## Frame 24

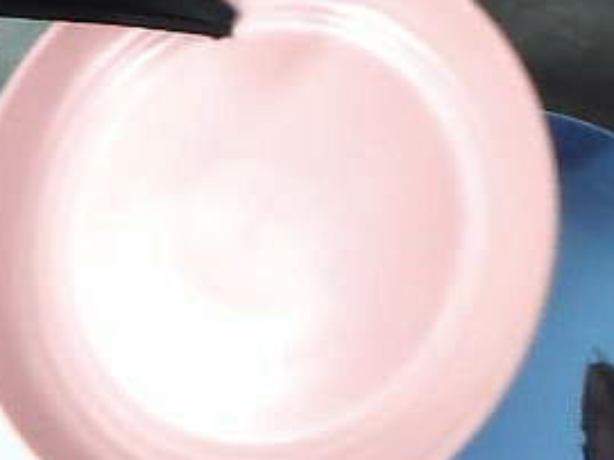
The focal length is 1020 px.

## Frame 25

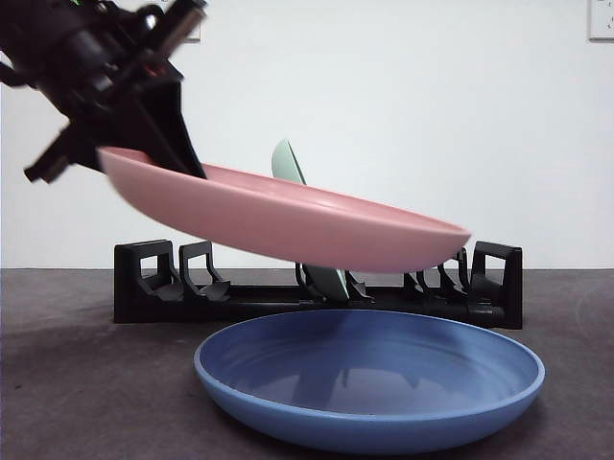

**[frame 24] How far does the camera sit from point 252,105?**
352 millimetres

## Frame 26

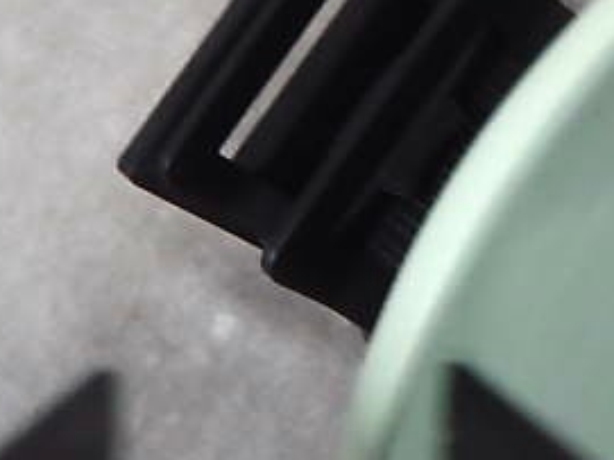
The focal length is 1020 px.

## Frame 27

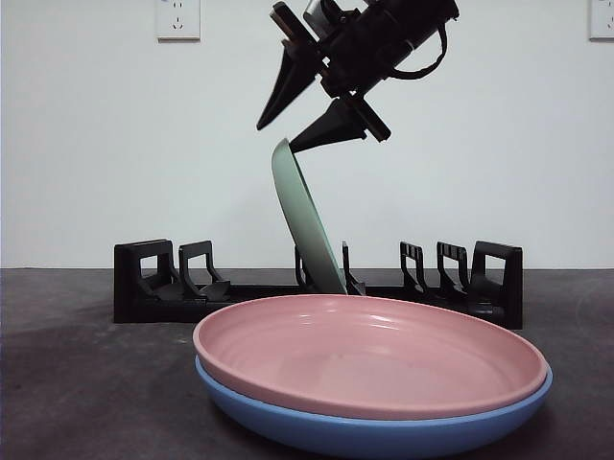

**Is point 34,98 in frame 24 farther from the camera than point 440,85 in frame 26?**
yes

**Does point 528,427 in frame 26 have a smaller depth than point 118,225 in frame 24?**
yes

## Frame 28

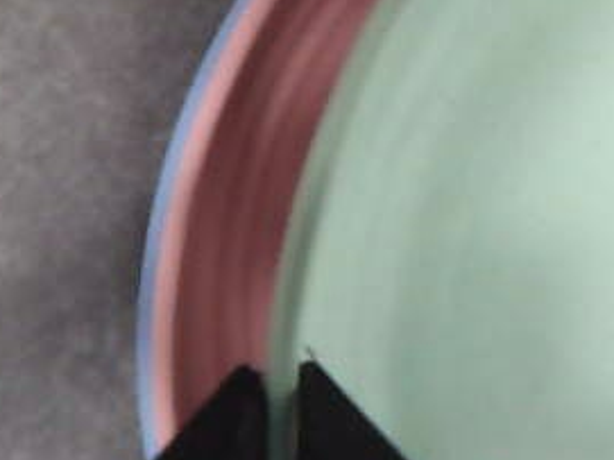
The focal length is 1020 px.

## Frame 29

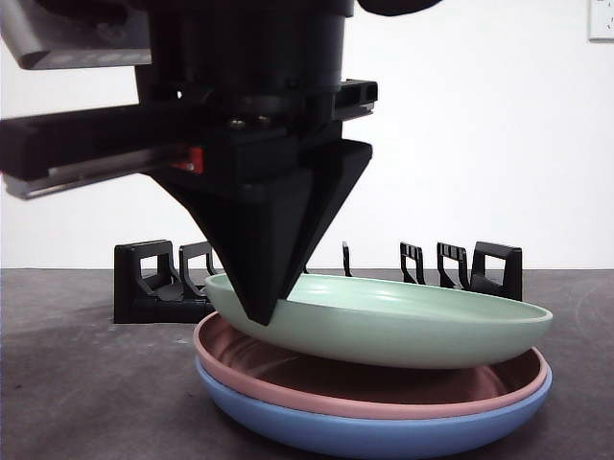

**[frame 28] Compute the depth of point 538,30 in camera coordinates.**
126 millimetres

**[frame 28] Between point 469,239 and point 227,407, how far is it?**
40 millimetres

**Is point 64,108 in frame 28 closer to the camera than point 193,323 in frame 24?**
yes

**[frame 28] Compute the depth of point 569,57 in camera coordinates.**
130 millimetres

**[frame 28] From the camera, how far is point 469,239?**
130 millimetres

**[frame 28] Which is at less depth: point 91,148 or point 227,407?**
point 227,407

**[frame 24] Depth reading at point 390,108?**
338 millimetres

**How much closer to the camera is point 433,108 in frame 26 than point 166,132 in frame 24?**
80 millimetres

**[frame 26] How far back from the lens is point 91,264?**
400 millimetres

